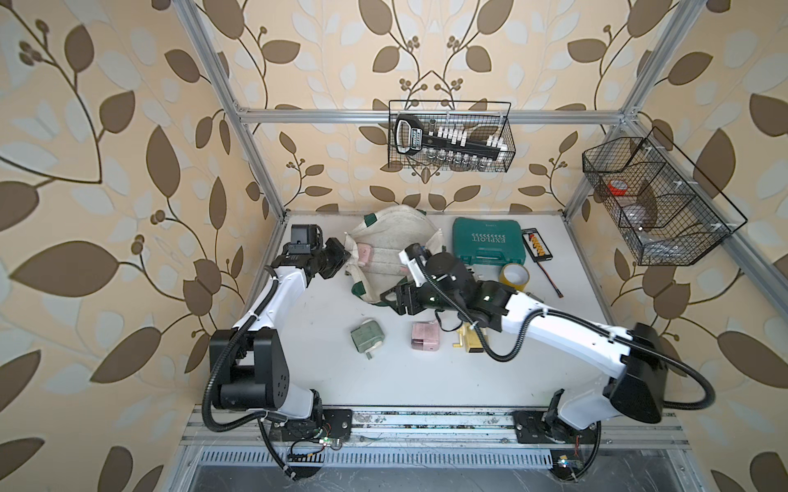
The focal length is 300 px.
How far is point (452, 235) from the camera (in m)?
1.117
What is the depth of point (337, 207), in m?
1.236
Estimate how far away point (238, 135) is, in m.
0.964
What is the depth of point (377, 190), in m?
1.161
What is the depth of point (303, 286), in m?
0.614
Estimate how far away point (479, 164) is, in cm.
88.9
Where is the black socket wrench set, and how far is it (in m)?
(436, 145), 0.867 m
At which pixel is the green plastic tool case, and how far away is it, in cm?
(479, 242), 106.7 cm
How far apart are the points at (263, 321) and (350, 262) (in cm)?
40.0
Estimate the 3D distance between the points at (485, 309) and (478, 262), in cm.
51.8
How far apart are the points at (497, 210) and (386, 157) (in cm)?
59.8
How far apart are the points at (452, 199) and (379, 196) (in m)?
0.288
